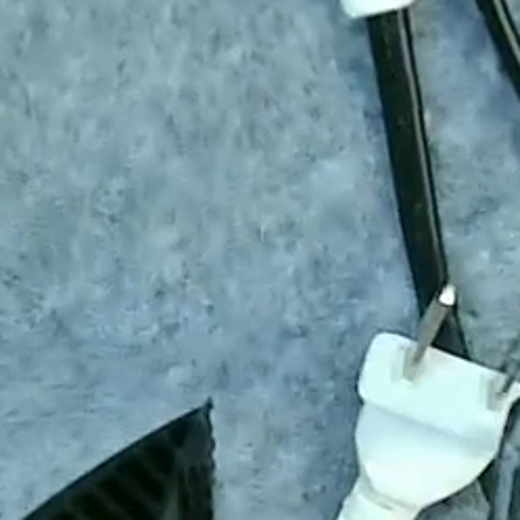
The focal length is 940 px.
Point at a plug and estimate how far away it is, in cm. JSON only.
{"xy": [435, 412], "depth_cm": 14.1}
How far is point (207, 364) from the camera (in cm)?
15.3
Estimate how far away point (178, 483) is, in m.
0.119
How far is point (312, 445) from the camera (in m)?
0.158
